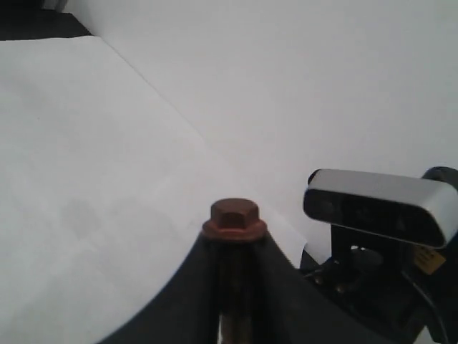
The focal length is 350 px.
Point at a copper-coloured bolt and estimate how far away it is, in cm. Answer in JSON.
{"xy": [234, 221], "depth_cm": 10.6}
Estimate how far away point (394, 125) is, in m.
0.511
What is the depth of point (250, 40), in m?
0.545
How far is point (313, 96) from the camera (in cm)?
54.0
